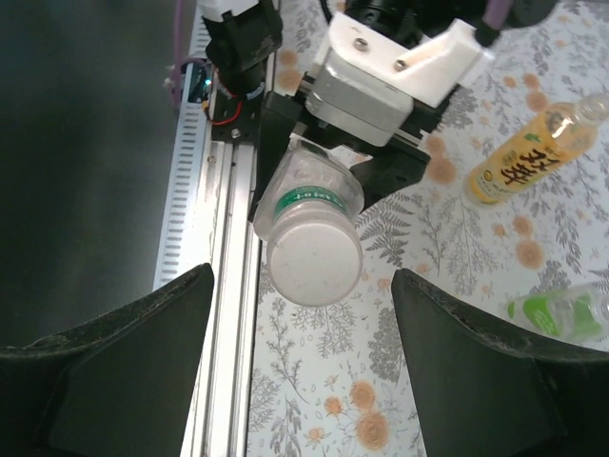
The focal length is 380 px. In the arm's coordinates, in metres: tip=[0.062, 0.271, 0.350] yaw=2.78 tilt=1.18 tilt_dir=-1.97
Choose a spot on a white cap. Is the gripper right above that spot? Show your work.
White cap: pixel (314, 252)
Spot straight below the gripper: (301, 275)
Offset right in the picture ≈ 0.004 m
Offset up in the picture ≈ 0.008 m
Picture right, in the arm's axes = (cos(yaw), sin(yaw)) = (cos(2.78), sin(2.78)) = (-0.935, 0.354)
Picture up, in the arm's axes = (-sin(yaw), cos(yaw)) = (-0.354, -0.935)
Move = offset right × picture right + offset up × picture up = 0.004 × (-0.935, 0.354) + 0.008 × (-0.354, -0.935) = (-0.007, -0.006) m
Target = tip + move = (0.062, 0.271) + (-0.007, -0.006) = (0.055, 0.265) m
Distance to move = √((-0.007)² + (-0.006)²) = 0.009 m
Lined up (within 0.02 m)? 0.009 < 0.02, so yes
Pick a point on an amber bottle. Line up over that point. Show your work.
Amber bottle: pixel (533, 157)
Spot straight below the gripper: (301, 275)
Offset right in the picture ≈ 0.273 m
Offset up in the picture ≈ 0.175 m
Picture right, in the arm's axes = (cos(yaw), sin(yaw)) = (cos(2.78), sin(2.78)) = (-0.935, 0.354)
Picture up, in the arm's axes = (-sin(yaw), cos(yaw)) = (-0.354, -0.935)
Move = offset right × picture right + offset up × picture up = 0.273 × (-0.935, 0.354) + 0.175 × (-0.354, -0.935) = (-0.317, -0.067) m
Target = tip + move = (0.062, 0.271) + (-0.317, -0.067) = (-0.255, 0.204) m
Distance to move = √((-0.317)² + (-0.067)²) = 0.324 m
Already lined up (within 0.02 m)? 0.324 ≥ 0.02, so no
